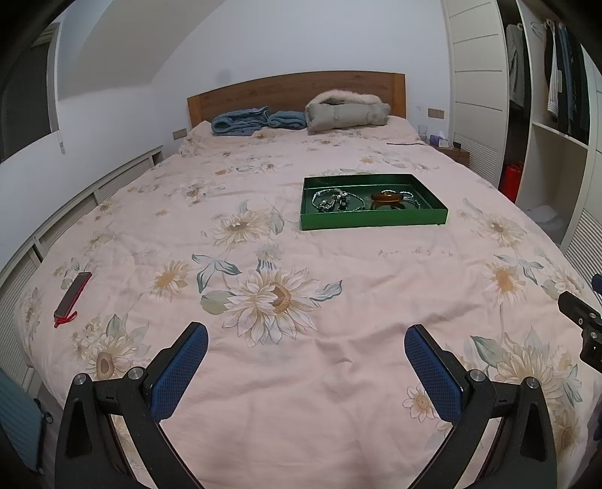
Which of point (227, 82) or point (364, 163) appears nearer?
point (364, 163)

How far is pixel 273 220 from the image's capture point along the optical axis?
476mm

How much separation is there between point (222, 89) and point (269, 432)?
86.23 inches

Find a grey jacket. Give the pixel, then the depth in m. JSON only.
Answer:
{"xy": [346, 113], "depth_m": 1.225}

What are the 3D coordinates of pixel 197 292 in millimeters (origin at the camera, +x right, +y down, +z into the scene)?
(-164, 55, 321)

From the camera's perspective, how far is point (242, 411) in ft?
0.621

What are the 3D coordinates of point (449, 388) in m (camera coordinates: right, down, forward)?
(0.052, 0.048, 0.061)

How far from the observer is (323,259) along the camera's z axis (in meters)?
0.365

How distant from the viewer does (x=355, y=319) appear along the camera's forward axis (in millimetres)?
269

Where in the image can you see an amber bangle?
(389, 198)

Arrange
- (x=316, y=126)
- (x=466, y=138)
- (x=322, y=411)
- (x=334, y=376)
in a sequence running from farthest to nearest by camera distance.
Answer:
(x=466, y=138)
(x=316, y=126)
(x=334, y=376)
(x=322, y=411)

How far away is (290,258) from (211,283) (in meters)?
0.132

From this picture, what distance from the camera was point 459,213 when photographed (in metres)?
0.435

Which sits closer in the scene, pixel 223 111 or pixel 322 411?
pixel 322 411

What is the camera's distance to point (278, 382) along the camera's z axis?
0.708 ft

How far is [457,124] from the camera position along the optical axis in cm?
147.3

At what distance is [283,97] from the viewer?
1554mm

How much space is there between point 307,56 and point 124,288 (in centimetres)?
197.3

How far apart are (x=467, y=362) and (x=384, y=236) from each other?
0.860 ft

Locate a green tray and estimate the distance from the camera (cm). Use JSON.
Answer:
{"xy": [373, 221], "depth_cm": 42.2}
